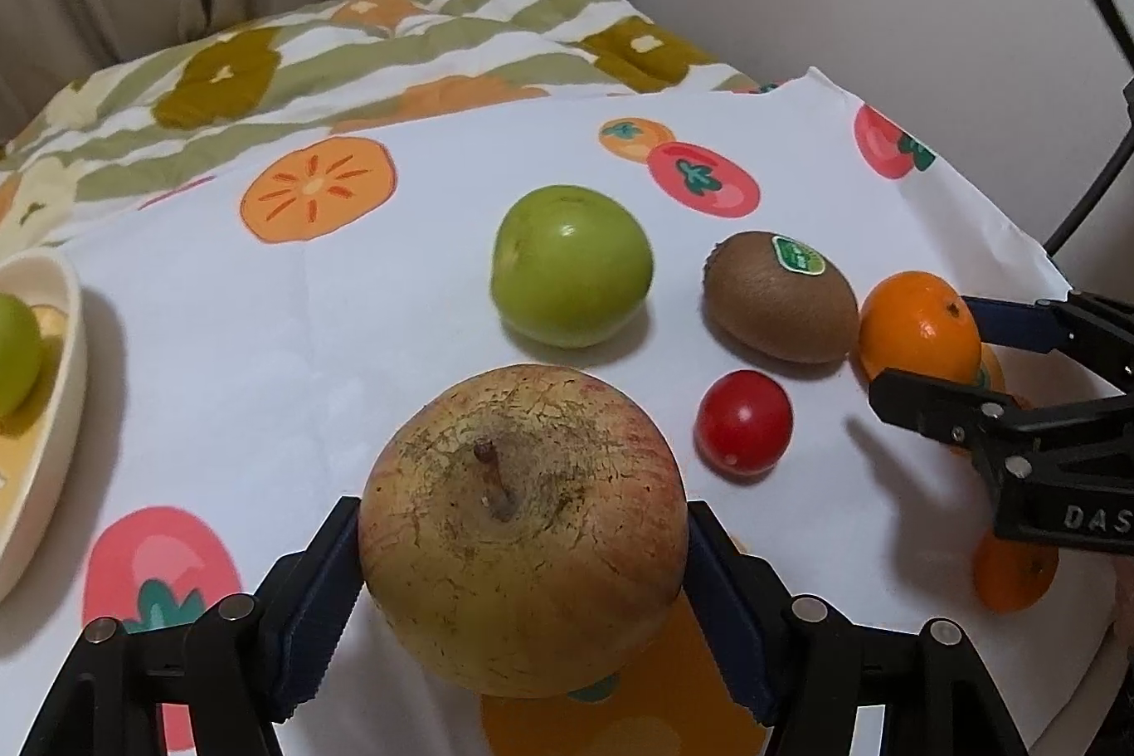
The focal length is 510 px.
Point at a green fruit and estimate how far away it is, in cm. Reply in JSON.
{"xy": [570, 277], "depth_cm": 14.7}
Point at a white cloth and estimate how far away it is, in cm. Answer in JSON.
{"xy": [379, 329], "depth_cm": 17.9}
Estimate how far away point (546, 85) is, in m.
0.580
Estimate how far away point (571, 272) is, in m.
0.147
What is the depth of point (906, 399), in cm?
12.5
